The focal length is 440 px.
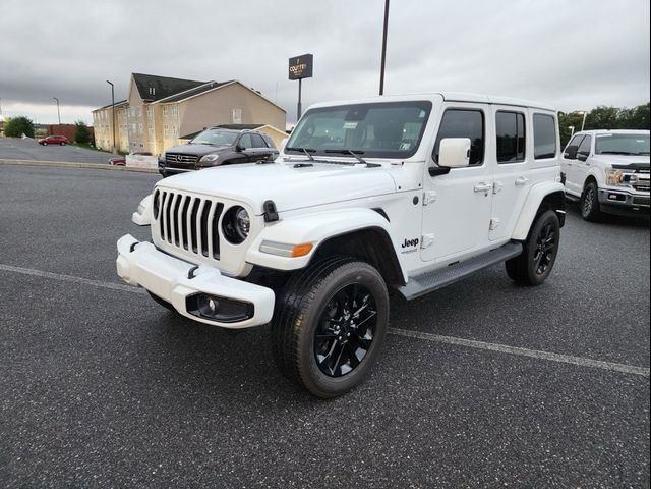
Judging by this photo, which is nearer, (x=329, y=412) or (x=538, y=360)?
(x=329, y=412)

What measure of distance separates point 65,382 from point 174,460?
3.52 ft

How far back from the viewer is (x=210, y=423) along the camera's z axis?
7.80 feet

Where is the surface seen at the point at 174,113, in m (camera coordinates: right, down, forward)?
(-15.28, -13.22, 44.53)

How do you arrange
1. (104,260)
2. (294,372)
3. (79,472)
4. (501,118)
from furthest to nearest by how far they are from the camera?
(104,260) → (501,118) → (294,372) → (79,472)

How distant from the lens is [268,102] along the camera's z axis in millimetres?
48156

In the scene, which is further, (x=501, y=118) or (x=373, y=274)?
(x=501, y=118)

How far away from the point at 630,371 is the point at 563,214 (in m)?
2.21

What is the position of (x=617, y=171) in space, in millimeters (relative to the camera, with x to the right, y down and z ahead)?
(5201, -1294, 7832)

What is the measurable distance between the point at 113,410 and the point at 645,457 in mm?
2430

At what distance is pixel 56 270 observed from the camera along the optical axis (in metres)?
4.65

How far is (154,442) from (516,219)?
3.55 meters

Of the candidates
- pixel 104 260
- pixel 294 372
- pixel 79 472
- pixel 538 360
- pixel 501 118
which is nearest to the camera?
pixel 79 472

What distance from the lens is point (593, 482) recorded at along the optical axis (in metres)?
1.99

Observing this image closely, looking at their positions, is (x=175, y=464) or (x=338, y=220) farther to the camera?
(x=338, y=220)

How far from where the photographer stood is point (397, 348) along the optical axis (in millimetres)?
3273

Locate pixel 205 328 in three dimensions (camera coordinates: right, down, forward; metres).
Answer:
(-0.95, 0.67, 3.50)

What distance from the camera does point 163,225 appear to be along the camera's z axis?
294cm

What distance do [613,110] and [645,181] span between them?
6.92 m

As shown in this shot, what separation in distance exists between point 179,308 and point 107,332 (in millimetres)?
1375

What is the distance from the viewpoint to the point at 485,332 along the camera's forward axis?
358cm

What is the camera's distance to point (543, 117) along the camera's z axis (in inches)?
180

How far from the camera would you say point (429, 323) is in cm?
374
